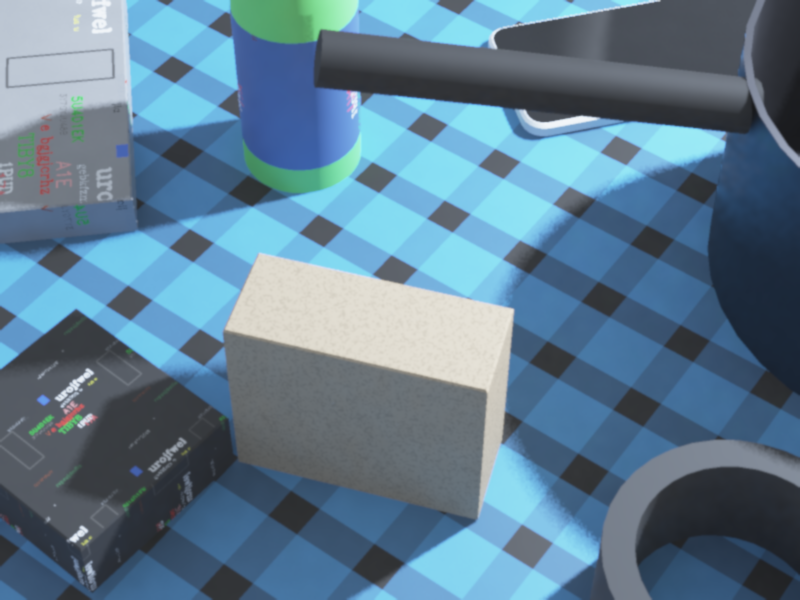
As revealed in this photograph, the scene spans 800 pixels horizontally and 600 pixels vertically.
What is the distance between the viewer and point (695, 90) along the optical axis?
0.63 metres

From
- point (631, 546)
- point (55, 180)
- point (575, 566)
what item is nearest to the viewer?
point (631, 546)

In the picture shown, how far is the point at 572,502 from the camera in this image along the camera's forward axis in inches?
25.51

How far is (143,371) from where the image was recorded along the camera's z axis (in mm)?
649

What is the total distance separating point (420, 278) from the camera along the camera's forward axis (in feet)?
2.37

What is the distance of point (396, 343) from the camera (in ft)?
1.94

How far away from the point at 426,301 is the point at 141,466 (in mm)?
125

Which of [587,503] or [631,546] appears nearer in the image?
[631,546]

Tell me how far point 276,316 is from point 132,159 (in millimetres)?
187

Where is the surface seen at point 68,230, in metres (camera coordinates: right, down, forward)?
(-0.148, -0.031, 0.732)

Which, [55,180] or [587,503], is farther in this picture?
[55,180]

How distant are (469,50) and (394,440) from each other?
14.9 cm

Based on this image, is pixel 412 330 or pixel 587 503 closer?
pixel 412 330

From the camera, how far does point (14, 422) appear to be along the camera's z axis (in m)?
0.63

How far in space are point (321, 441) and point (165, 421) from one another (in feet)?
0.20

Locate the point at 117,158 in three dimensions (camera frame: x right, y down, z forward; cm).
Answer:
(-12.7, -6.3, 73.7)

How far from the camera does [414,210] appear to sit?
2.452ft

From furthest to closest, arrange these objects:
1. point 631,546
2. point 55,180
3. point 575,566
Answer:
point 55,180 > point 575,566 > point 631,546

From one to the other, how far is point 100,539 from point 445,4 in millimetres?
360

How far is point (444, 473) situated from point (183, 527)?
105mm

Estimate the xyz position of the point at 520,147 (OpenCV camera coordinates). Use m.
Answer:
(0.057, -0.072, 0.773)

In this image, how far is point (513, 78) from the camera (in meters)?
0.61

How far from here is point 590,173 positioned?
763 mm
